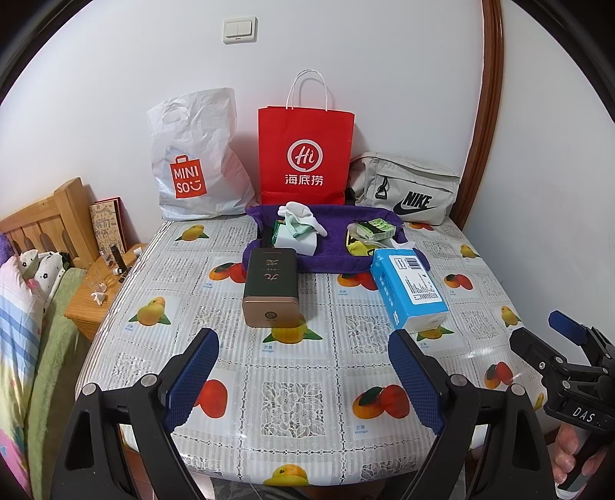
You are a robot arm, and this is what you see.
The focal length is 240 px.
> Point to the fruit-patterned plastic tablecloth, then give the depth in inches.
x=292, y=396, 10.8 inches
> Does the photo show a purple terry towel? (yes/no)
yes
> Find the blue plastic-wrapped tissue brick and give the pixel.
x=409, y=292
